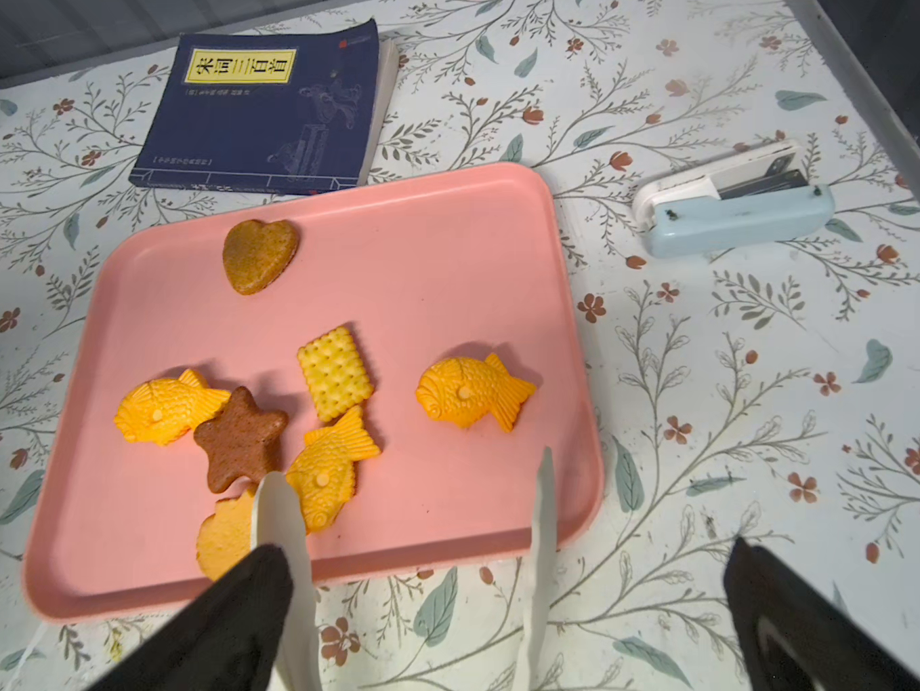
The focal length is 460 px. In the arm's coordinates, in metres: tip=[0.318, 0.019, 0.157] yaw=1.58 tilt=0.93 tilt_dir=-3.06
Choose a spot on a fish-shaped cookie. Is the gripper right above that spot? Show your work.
Fish-shaped cookie: at (465, 388)
Where the gripper would land: (543, 567)
Offset right in the image ≈ -0.041 m
Offset up in the image ≈ 0.077 m
Image right, in the arm's axes = (cos(yaw), sin(yaw)) = (cos(1.58), sin(1.58)) = (-0.009, 1.000)
Image up, in the arm's axes = (-sin(yaw), cos(yaw)) = (-1.000, -0.009)
Move = offset right × image right + offset up × image up = -0.041 × (-0.009, 1.000) + 0.077 × (-1.000, -0.009) = (-0.077, -0.042) m
New position = tip + move = (0.318, 0.019) + (-0.077, -0.042) = (0.241, -0.023) m
Length of the move = √((-0.077)² + (-0.042)²) = 0.088 m
Lined up (within 0.02 m)? 0.088 ≥ 0.02, so no
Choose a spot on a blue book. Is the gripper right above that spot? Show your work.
Blue book: at (271, 111)
Where the gripper would land: (543, 567)
Offset right in the image ≈ -0.200 m
Offset up in the image ≈ 0.283 m
Image right, in the arm's axes = (cos(yaw), sin(yaw)) = (cos(1.58), sin(1.58)) = (-0.009, 1.000)
Image up, in the arm's axes = (-sin(yaw), cos(yaw)) = (-1.000, -0.009)
Move = offset right × image right + offset up × image up = -0.200 × (-0.009, 1.000) + 0.283 × (-1.000, -0.009) = (-0.281, -0.203) m
New position = tip + move = (0.318, 0.019) + (-0.281, -0.203) = (0.037, -0.184) m
Length of the move = √((-0.281)² + (-0.203)²) = 0.347 m
Lined up (within 0.02 m)? 0.347 ≥ 0.02, so no
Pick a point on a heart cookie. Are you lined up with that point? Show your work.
Heart cookie: at (261, 244)
Where the gripper would land: (543, 567)
Offset right in the image ≈ -0.181 m
Offset up in the image ≈ 0.173 m
Image right, in the arm's axes = (cos(yaw), sin(yaw)) = (cos(1.58), sin(1.58)) = (-0.009, 1.000)
Image up, in the arm's axes = (-sin(yaw), cos(yaw)) = (-1.000, -0.009)
Move = offset right × image right + offset up × image up = -0.181 × (-0.009, 1.000) + 0.173 × (-1.000, -0.009) = (-0.171, -0.183) m
New position = tip + move = (0.318, 0.019) + (-0.171, -0.183) = (0.147, -0.164) m
Length of the move = √((-0.171)² + (-0.183)²) = 0.250 m
Lined up (within 0.02 m)? 0.250 ≥ 0.02, so no
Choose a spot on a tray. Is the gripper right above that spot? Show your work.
Tray: at (429, 261)
Where the gripper would land: (543, 567)
Offset right in the image ≈ -0.072 m
Offset up in the image ≈ 0.162 m
Image right, in the arm's axes = (cos(yaw), sin(yaw)) = (cos(1.58), sin(1.58)) = (-0.009, 1.000)
Image up, in the arm's axes = (-sin(yaw), cos(yaw)) = (-1.000, -0.009)
Move = offset right × image right + offset up × image up = -0.072 × (-0.009, 1.000) + 0.162 × (-1.000, -0.009) = (-0.161, -0.073) m
New position = tip + move = (0.318, 0.019) + (-0.161, -0.073) = (0.157, -0.054) m
Length of the move = √((-0.161)² + (-0.073)²) = 0.177 m
Lined up (within 0.02 m)? 0.177 ≥ 0.02, so no
